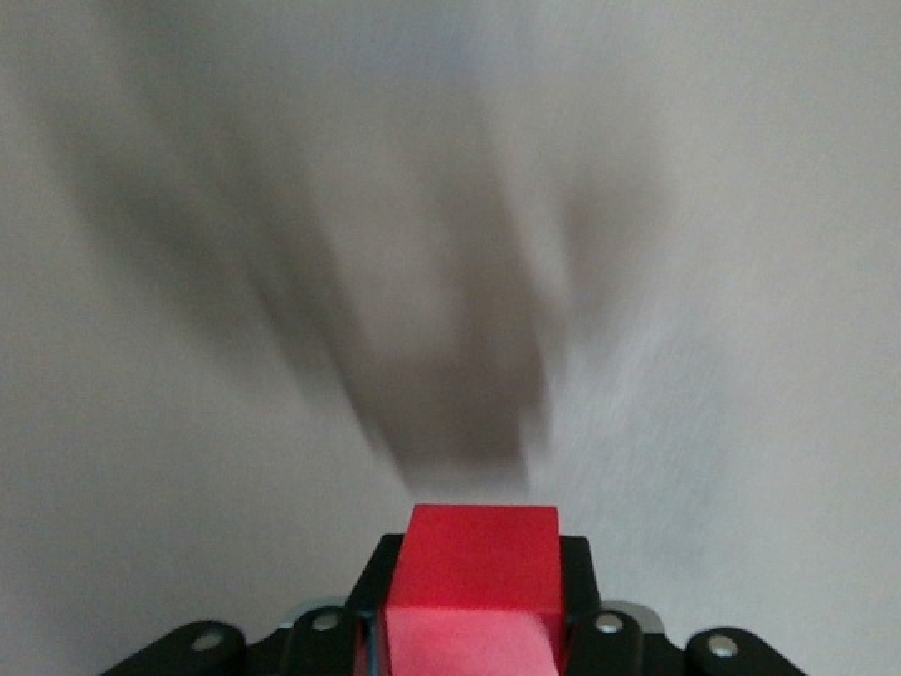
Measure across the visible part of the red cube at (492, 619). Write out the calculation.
Physical span ≈ 3.4 cm
Edge pixels: (387, 617), (562, 621)
Span in the image = √((562 - 387)² + (621 - 617)²) = 175 px
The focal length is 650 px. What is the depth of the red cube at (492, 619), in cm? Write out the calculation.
Depth = focal length × physical span / span in the image = 650 × 3.4 / 175 = 12.6 cm
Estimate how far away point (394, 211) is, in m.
0.161
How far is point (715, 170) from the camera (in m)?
0.154
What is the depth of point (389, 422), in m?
0.187
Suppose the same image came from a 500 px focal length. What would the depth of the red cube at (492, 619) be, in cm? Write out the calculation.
Depth = focal length × physical span / span in the image = 500 × 3.4 / 175 = 9.7 cm
